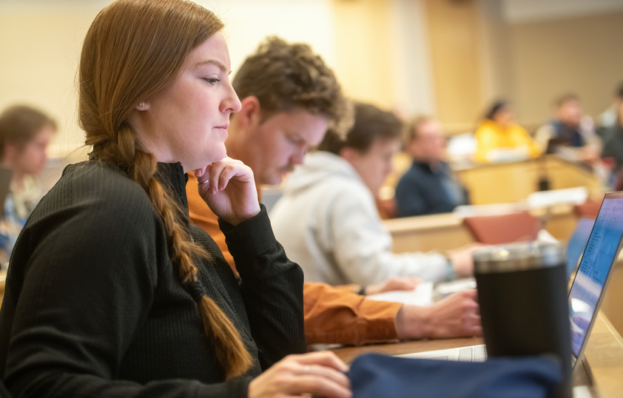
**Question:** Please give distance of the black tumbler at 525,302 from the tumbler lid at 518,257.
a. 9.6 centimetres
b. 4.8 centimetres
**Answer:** b.

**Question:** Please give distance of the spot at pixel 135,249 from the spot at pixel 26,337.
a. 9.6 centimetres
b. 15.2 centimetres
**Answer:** b.

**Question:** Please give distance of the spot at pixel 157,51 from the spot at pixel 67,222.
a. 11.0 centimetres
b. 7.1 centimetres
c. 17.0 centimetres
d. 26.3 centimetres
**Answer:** d.

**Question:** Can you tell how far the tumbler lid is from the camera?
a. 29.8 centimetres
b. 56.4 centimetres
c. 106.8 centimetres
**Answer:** c.

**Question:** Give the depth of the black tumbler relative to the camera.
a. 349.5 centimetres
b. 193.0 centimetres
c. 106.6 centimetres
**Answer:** c.

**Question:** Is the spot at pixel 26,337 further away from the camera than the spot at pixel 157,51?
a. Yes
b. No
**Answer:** b.

